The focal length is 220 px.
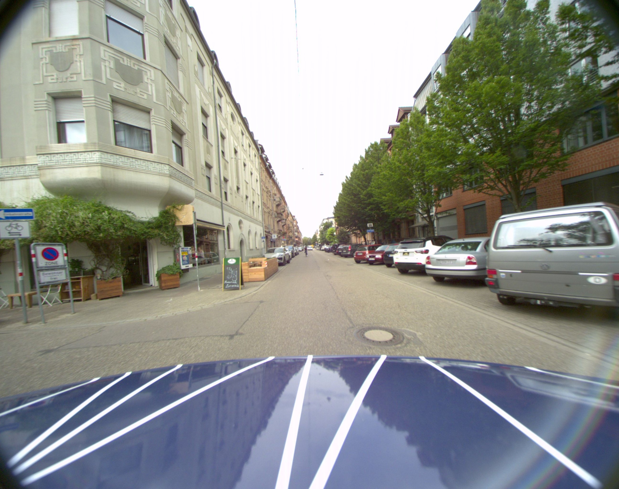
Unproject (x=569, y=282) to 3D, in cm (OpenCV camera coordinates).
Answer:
(415, 56, 349)

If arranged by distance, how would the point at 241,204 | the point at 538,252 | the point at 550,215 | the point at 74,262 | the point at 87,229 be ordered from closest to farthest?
the point at 538,252 < the point at 87,229 < the point at 74,262 < the point at 550,215 < the point at 241,204

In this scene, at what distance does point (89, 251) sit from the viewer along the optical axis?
25.8 feet

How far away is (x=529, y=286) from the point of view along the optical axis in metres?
3.67

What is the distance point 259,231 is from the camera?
2828 centimetres

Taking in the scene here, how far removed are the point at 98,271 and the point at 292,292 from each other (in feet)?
23.9

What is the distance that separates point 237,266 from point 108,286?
15.0 ft

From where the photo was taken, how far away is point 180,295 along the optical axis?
8.47m

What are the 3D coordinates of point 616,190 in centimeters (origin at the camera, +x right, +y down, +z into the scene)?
(1363, -253, 969)

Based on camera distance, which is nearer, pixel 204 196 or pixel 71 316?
pixel 71 316

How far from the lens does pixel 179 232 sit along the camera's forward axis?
9637 millimetres

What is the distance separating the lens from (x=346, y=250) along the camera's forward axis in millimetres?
25094

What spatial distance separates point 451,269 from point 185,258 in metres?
10.9

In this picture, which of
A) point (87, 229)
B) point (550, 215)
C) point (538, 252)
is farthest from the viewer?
point (550, 215)

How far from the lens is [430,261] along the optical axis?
279 inches

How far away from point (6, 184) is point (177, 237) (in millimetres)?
5850

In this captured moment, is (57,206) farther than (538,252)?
Yes

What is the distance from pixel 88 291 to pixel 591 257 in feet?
43.4

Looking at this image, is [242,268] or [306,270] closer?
[242,268]

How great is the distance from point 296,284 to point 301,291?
1407 millimetres

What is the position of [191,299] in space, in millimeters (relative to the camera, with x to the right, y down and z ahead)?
(-4246, 1874, 7733)

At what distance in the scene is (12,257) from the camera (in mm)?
8098

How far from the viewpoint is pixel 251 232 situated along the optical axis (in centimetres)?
2430
